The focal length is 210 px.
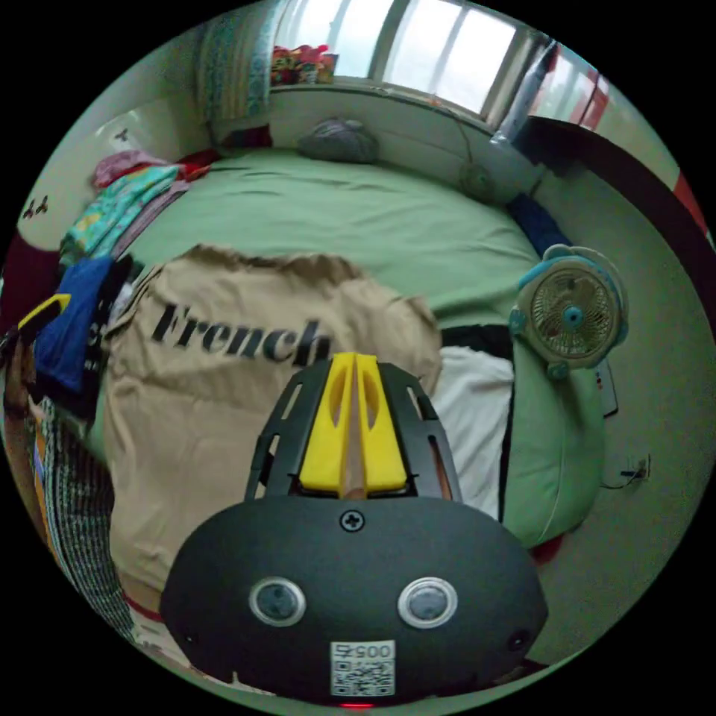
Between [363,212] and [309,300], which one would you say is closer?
[309,300]

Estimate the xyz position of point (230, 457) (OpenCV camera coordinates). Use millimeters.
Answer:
(-201, 144, 265)

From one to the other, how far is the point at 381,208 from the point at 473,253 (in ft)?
1.157

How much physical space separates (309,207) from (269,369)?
0.550 m

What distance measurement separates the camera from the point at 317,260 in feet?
1.274

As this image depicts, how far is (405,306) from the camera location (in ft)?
1.208

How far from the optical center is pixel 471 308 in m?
0.430

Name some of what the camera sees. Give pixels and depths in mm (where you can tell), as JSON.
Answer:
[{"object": "small fan", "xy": [571, 313]}, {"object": "white cloth", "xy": [473, 418], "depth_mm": 305}]

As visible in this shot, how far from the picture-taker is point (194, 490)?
231 mm

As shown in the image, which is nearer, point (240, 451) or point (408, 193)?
point (240, 451)

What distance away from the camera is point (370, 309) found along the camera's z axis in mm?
343

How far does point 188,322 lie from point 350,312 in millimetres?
325

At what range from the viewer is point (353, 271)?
1.353 feet

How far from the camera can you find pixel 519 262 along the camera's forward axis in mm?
634

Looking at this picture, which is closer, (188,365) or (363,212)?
(188,365)

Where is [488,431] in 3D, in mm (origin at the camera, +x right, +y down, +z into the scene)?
(211, 112, 297)

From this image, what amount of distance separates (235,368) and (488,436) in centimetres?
43.4

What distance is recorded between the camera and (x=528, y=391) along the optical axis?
1.293ft
